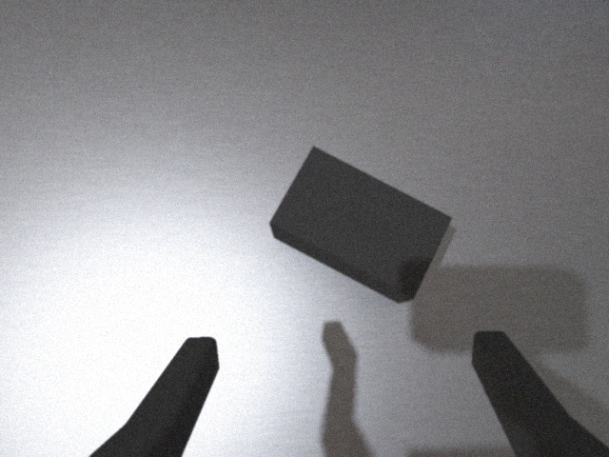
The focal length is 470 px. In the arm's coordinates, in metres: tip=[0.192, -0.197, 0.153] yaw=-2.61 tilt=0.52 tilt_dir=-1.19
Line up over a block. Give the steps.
Block: pixel (359, 226)
Going straight down, the gripper lands at: (325, 342)
Gap right in the image ≈ 0.013 m
Gap up in the image ≈ 0.047 m
Image right, in the arm's axes = (cos(yaw), sin(yaw)) = (cos(-2.61), sin(-2.61)) = (-0.862, -0.507)
Image up, in the arm's axes = (-sin(yaw), cos(yaw)) = (0.507, -0.862)
Move = gap right × image right + gap up × image up = 0.013 × (-0.862, -0.507) + 0.047 × (0.507, -0.862) = (0.013, -0.047) m
Target = tip + move = (0.192, -0.197) + (0.013, -0.047) = (0.205, -0.244) m
Distance to move = √(0.013² + (-0.047)²) = 0.049 m
Lined up before the move (within 0.02 m)? 0.049 ≥ 0.02, so no
